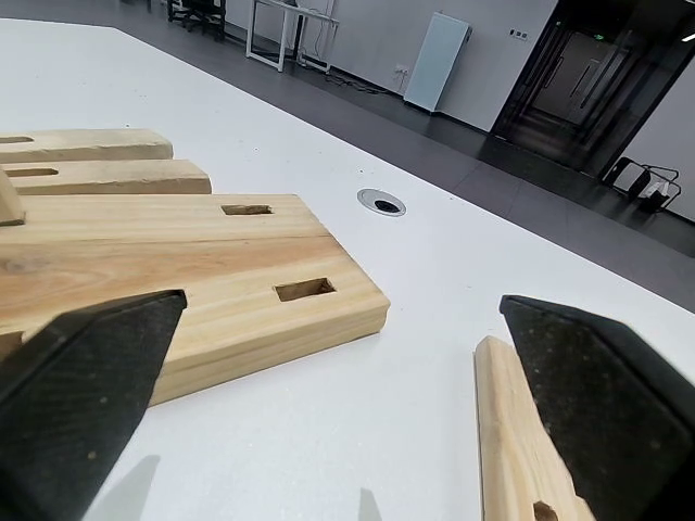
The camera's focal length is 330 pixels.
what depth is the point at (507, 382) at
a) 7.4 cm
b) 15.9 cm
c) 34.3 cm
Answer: b)
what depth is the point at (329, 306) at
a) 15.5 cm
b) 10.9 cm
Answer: a)
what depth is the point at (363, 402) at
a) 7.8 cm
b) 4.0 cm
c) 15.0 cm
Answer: c)
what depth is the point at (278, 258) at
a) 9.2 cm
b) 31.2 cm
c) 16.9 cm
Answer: c)
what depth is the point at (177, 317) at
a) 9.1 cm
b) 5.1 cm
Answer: a)
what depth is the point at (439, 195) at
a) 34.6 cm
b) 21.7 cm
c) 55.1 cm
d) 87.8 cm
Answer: a)
